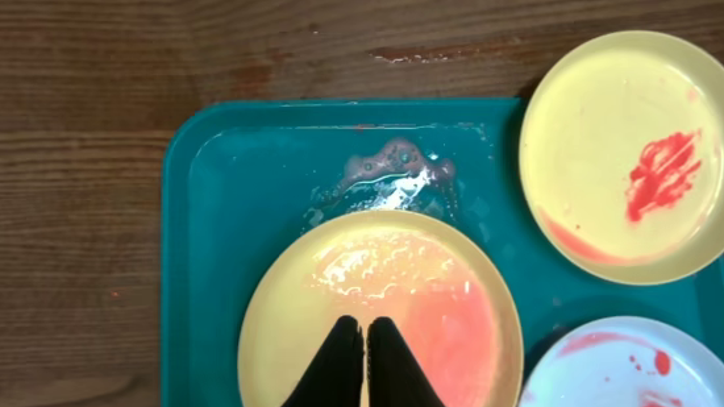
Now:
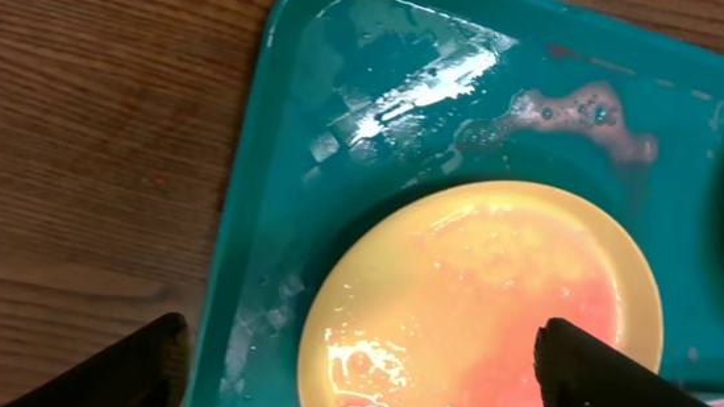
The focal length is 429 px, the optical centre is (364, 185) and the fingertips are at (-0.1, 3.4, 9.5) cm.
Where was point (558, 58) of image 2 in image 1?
[362, 131]
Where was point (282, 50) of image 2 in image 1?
[177, 182]
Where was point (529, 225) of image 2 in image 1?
[386, 241]
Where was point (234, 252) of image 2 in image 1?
[177, 328]
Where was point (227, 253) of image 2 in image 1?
[171, 329]
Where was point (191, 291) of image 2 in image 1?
[154, 374]
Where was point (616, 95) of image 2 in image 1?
[410, 141]
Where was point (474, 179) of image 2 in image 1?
[327, 221]
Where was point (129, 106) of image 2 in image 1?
[86, 249]
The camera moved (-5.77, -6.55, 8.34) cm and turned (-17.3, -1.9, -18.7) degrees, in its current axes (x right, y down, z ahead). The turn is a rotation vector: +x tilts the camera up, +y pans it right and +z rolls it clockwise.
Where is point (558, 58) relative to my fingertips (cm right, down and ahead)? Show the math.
Same point in image 1: (362, 131)
Lens distortion: small
With the camera's turn undone = (362, 131) rotated by (17.3, 1.9, 18.7) degrees = (418, -3)
Shift in x = 418 − 558 = -140 px
Pixels from centre = 418 − 364 = 54 px
Depth = (focal length × move right − pixels from centre × move ahead) / shift = (429 × (-5.77) − 54 × 8.34) / (-140) = (-2475.33 − 450.36) / (-140) = -2925.69 / (-140) = 20.9 cm
Right of the camera = (x − centre x) × depth / focal length = (558 − 364) × 20.9 / 429 = 9.5 cm
Down from the camera = (y − centre y) × depth / focal length = (58 − 185) × 20.9 / 429 = -6.2 cm
Offset = (right, down, depth) − fingertips = (9.5, -6.2, 20.9) − (-0.1, 3.4, 9.5) = (9.6, -9.6, 11.4) cm
If I closed now, would that point be between the fingertips? no
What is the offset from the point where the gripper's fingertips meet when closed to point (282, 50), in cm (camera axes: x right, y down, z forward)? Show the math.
Same point in image 1: (177, 182)
Lens distortion: small
With the camera's turn undone = (177, 182) rotated by (17.3, 1.9, 18.7) degrees = (214, -11)
Shift in x = 214 − 282 = -68 px
Pixels from centre = 214 − 364 = -150 px
Depth = (focal length × move right − pixels from centre × move ahead) / shift = (429 × (-5.77) − (-150) × 8.34) / (-68) = (-2475.33 − (-1251)) / (-68) = -1224.33 / (-68) = 18.0 cm
Right of the camera = (x − centre x) × depth / focal length = (282 − 364) × 18.0 / 429 = -3.4 cm
Down from the camera = (y − centre y) × depth / focal length = (50 − 185) × 18.0 / 429 = -5.7 cm
Offset = (right, down, depth) − fingertips = (-3.4, -5.7, 18.0) − (-0.1, 3.4, 9.5) = (-3.3, -9.1, 8.5) cm
If I closed now, would that point be between the fingertips? no
